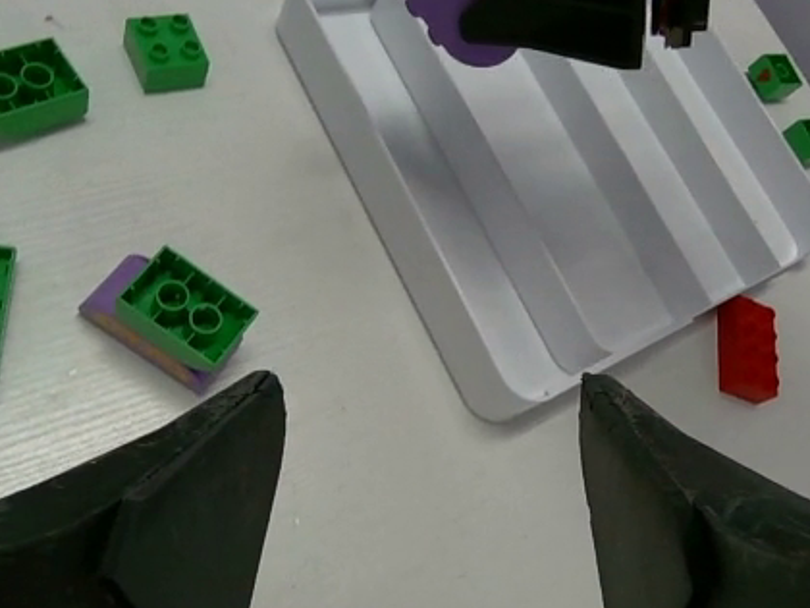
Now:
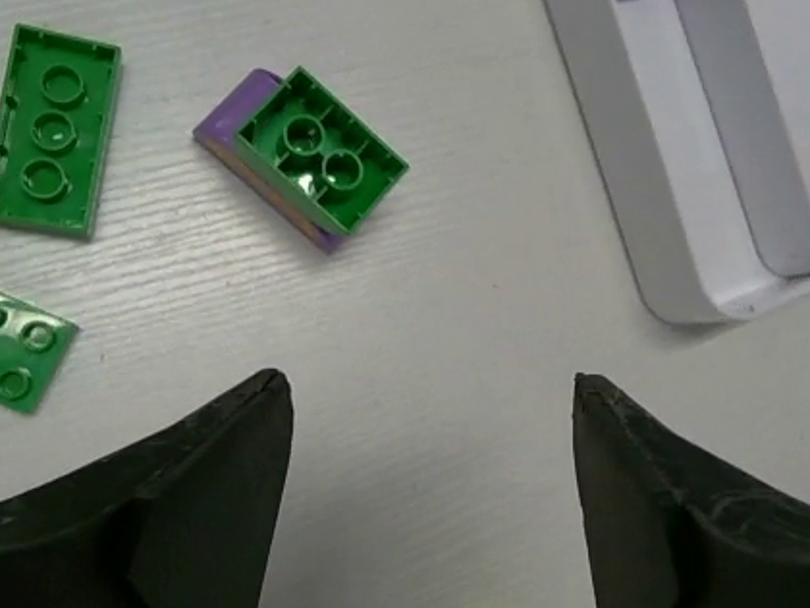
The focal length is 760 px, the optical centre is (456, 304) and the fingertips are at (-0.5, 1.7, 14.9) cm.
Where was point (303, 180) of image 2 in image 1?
[175, 330]
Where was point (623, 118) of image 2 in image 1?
[425, 265]
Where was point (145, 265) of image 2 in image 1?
[41, 419]
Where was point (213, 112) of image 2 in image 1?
[95, 291]
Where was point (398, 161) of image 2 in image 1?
[250, 308]
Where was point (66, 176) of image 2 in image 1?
out of view
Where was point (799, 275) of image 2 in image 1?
[585, 369]
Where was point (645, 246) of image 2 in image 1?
[461, 363]
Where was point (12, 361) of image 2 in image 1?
out of view
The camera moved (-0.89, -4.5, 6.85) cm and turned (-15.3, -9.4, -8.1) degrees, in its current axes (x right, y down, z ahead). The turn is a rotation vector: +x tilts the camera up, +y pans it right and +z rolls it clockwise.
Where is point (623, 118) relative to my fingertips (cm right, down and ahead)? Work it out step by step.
Match in image 1: (425, 265)
Lens distortion: small
Corrected for the turn = (425, 265) rotated by (15.3, 9.4, 8.1) degrees = (573, 58)
Parallax in y = 58 - 118 = -60 px
Pixels from centre = 58 - 304 = -246 px
Depth = (focal length * move down - pixels from centre * move ahead) / parallax = (760 * (-4.5) - (-246) * 6.85) / (-60) = (-3420 - (-1685.1)) / (-60) = -1734.9 / (-60) = 28.9 cm
Right of the camera = (x - centre x) * depth / focal length = (623 - 456) * 28.9 / 760 = 6.4 cm
Down from the camera = (y - centre y) * depth / focal length = (118 - 304) * 28.9 / 760 = -7.1 cm
Offset = (right, down, depth) - fingertips = (6.4, -7.1, 28.9) - (-0.5, 1.7, 14.9) = (6.9, -8.8, 14.0) cm
If I closed now, would that point be between the fingertips? no
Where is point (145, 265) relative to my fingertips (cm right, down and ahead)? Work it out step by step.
Match in image 1: (41, 419)
Lens distortion: small
Corrected for the turn = (41, 419) rotated by (15.3, 9.4, 8.1) degrees = (192, 167)
Parallax in y = 167 - 265 = -98 px
Pixels from centre = 167 - 304 = -137 px
Depth = (focal length * move down - pixels from centre * move ahead) / parallax = (760 * (-4.5) - (-137) * 6.85) / (-98) = (-3420 - (-938.45)) / (-98) = -2481.55 / (-98) = 25.3 cm
Right of the camera = (x - centre x) * depth / focal length = (145 - 456) * 25.3 / 760 = -10.4 cm
Down from the camera = (y - centre y) * depth / focal length = (265 - 304) * 25.3 / 760 = -1.3 cm
Offset = (right, down, depth) - fingertips = (-10.4, -1.3, 25.3) - (-0.5, 1.7, 14.9) = (-9.9, -3.0, 10.4) cm
If I closed now, would that point be between the fingertips? no
